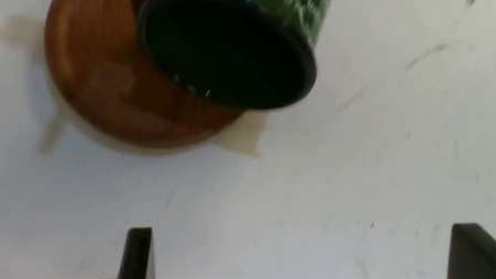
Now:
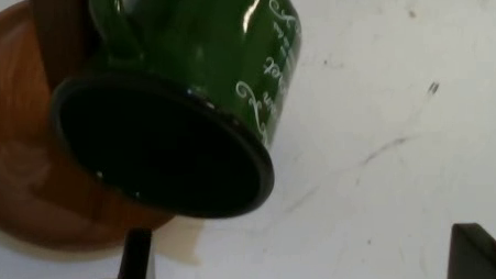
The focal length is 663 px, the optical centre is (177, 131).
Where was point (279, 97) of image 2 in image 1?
[322, 3]
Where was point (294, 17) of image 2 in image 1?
out of view
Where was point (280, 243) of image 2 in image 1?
[331, 137]
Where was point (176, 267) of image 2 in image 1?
[240, 158]
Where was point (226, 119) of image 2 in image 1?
[276, 19]
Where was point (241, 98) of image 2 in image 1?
[288, 3]
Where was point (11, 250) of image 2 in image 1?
[108, 147]
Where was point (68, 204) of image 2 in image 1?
[152, 109]
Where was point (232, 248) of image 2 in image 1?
[290, 142]
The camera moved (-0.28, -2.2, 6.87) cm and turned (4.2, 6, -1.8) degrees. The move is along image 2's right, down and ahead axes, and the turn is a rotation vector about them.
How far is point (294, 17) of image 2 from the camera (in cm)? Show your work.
Match in image 1: out of view, so can't triangulate
Estimated depth ≈ 27.2 cm
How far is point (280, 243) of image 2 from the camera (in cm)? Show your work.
Match in image 1: (331, 137)
Lens distortion: small
Corrected for the turn = (331, 137) rotated by (-4.2, -6, 1.8) degrees = (259, 189)
Disparity in y = 189 - 243 = -54 px
Pixels from centre = 189 - 131 = 58 px
Depth = (focal length · move down - pixels from centre · move ahead) / disparity = (663 · (-2.2) - 58 · 6.87) / (-54) = (-1458.6 - 398.46) / (-54) = -1857.06 / (-54) = 34.4 cm
